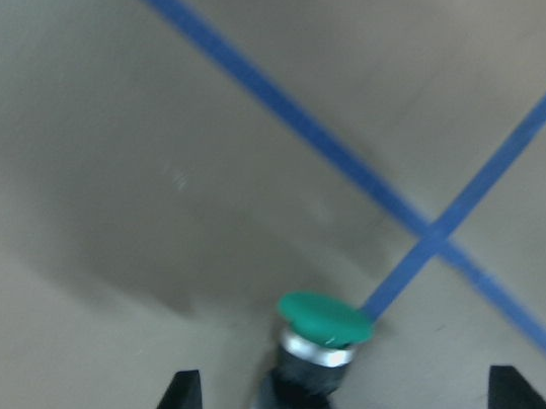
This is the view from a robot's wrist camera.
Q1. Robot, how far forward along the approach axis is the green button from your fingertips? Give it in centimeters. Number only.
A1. 2

